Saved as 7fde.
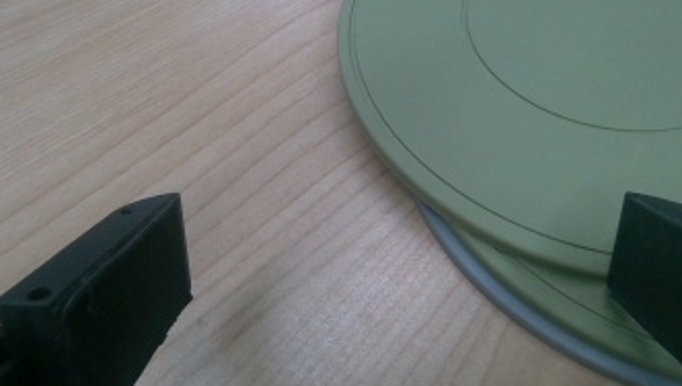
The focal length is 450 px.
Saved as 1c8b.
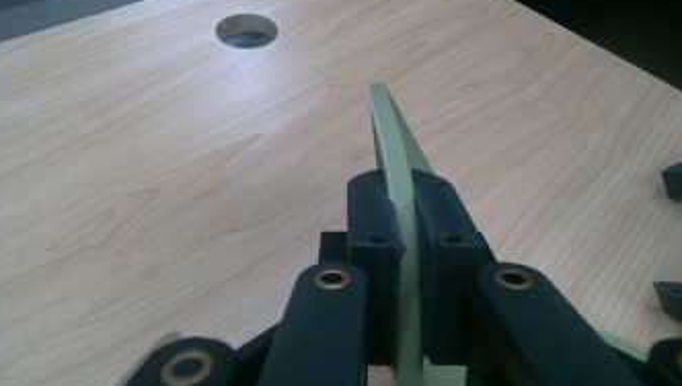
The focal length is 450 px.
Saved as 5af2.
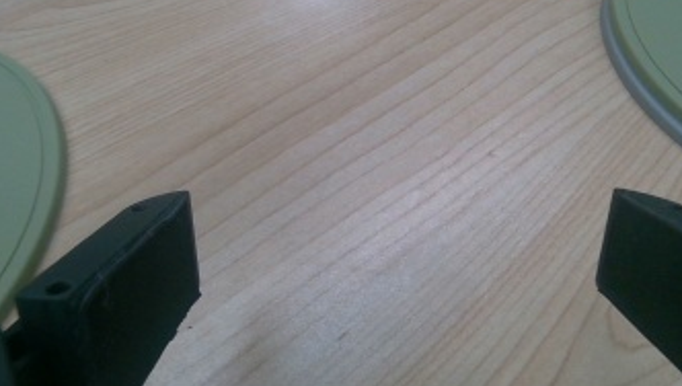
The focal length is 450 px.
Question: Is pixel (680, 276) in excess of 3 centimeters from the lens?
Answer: yes

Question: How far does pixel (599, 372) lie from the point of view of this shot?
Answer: 12.2 centimeters

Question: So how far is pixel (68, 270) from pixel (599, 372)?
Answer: 13.0 centimeters

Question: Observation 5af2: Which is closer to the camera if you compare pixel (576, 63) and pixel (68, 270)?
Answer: pixel (68, 270)

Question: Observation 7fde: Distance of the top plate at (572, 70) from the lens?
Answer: 11.2 centimeters

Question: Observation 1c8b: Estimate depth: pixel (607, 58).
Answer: 39.0 centimeters

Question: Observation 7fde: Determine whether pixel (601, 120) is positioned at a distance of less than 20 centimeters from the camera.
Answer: yes

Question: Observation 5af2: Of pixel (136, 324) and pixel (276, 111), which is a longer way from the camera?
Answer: pixel (276, 111)

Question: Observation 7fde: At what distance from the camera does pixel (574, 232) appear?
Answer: 9.7 centimeters

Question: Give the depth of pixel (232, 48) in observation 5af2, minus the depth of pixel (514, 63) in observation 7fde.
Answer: 6.3 centimeters

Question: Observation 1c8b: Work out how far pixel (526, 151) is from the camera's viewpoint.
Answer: 30.8 centimeters

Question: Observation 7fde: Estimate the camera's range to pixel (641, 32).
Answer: 11.9 centimeters

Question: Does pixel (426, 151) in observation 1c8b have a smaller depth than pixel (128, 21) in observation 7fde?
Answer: no

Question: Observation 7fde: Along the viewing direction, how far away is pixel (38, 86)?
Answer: 15.9 centimeters

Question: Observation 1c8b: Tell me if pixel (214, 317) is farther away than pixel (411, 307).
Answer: yes

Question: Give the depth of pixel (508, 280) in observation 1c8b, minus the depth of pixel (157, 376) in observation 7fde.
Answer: -3.5 centimeters

